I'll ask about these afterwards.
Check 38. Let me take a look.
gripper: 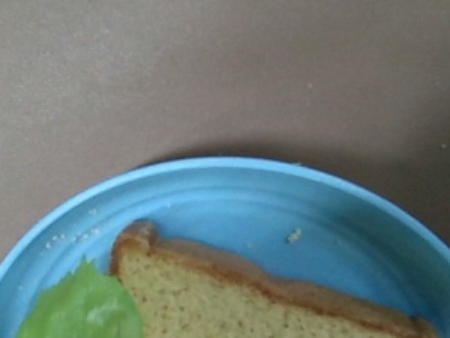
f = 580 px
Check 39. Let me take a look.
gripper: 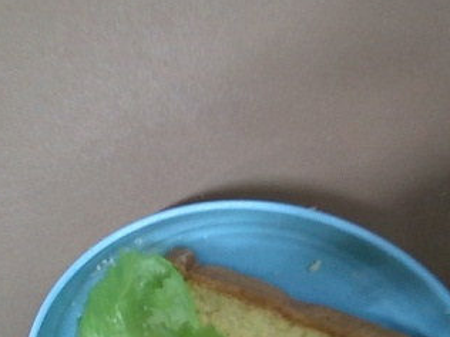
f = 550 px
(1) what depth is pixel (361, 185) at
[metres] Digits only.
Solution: 0.215
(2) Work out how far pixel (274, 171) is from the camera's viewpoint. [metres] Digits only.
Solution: 0.221
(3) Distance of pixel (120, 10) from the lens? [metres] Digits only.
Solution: 0.219
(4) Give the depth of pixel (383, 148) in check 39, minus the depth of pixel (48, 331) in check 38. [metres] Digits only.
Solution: 0.043
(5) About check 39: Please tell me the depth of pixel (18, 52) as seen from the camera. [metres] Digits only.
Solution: 0.229
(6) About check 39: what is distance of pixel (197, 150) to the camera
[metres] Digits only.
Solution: 0.225
